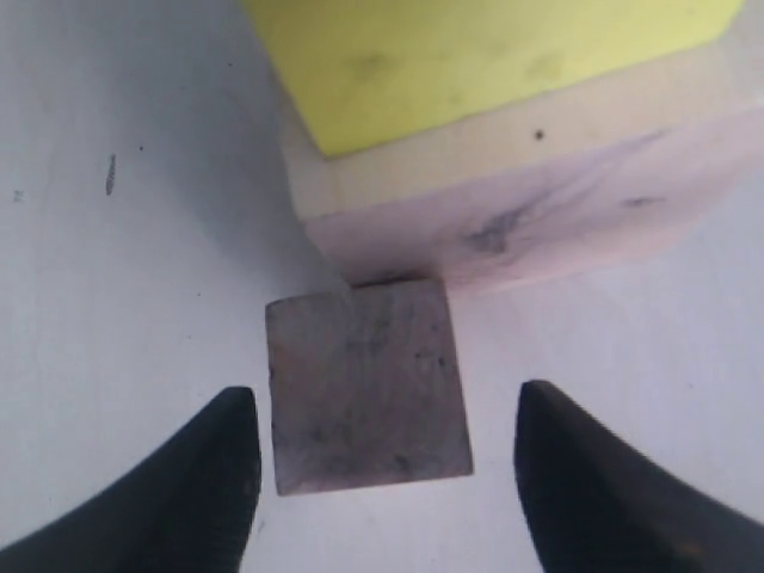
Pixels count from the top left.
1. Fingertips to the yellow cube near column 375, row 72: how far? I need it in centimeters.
7.5 cm
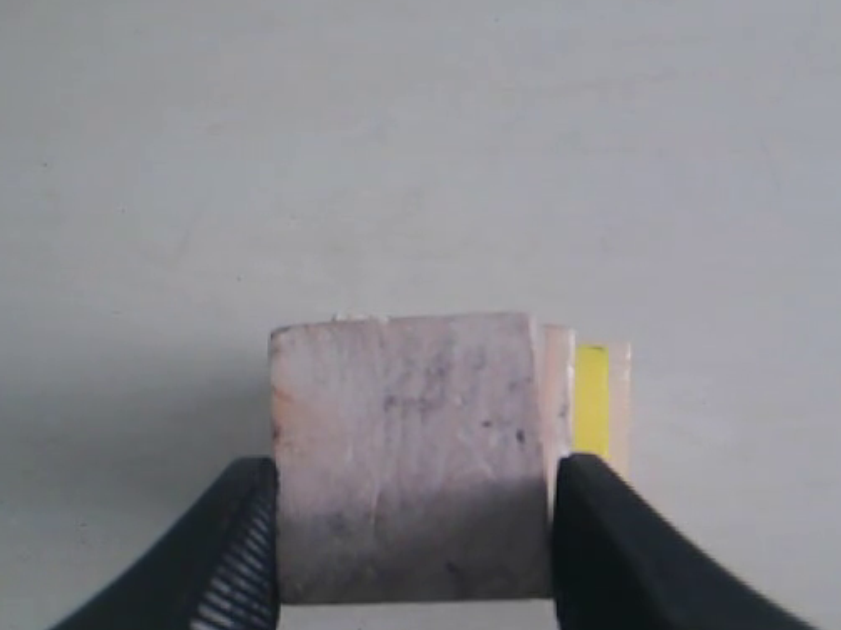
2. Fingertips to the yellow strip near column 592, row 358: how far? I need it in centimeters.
10.3 cm
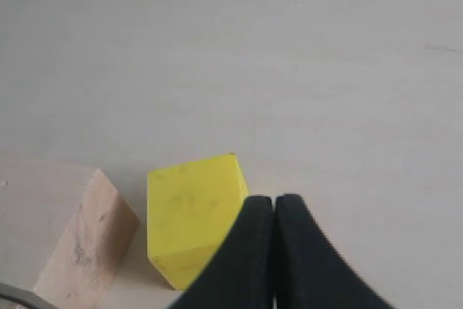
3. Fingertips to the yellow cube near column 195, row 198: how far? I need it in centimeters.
20.0 cm
